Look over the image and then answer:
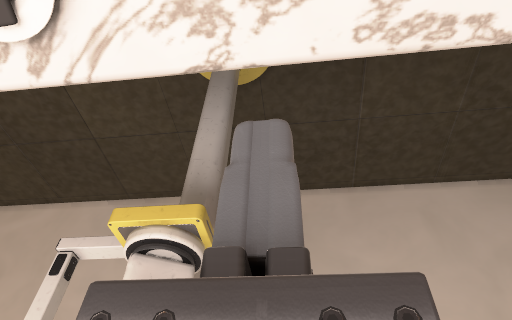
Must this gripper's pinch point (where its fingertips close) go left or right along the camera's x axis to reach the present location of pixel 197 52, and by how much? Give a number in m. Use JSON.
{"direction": "left", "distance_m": 0.077}

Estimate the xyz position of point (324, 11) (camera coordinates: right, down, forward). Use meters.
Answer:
(0.079, -0.171, 0.397)

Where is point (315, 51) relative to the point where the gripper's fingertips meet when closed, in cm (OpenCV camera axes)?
(7.1, -12.7, 30.2)

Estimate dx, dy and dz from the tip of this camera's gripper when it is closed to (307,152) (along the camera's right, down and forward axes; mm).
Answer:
(268, -31, 1689)

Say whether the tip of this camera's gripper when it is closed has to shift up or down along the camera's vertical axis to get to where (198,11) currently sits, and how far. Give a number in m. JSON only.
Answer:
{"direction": "up", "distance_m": 0.164}

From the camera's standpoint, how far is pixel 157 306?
0.222ft

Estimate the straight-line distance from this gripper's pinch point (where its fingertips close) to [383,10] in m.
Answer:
0.341

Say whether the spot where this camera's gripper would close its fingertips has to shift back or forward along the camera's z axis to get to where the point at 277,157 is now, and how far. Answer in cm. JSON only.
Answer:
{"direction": "back", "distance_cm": 2.2}

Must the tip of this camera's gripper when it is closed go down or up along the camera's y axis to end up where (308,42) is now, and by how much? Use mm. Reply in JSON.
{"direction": "up", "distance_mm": 136}

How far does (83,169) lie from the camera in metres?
1.973

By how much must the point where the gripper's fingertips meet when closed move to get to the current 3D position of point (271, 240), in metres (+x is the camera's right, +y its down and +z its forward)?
(0.001, 0.029, -0.044)

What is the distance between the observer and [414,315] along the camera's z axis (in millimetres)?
60

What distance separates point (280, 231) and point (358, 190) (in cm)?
198.2

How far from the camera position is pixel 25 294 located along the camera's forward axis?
5.789 ft

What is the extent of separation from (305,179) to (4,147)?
165.9 centimetres

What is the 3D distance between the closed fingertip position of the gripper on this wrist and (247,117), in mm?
1555

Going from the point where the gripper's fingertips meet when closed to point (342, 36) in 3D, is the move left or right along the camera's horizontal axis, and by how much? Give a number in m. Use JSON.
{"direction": "right", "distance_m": 0.101}

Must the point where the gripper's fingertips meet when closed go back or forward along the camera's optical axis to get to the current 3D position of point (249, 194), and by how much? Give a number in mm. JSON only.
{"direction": "back", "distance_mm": 31}

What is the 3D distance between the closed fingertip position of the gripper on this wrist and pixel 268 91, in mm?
1467

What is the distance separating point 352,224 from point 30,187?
75.30 inches
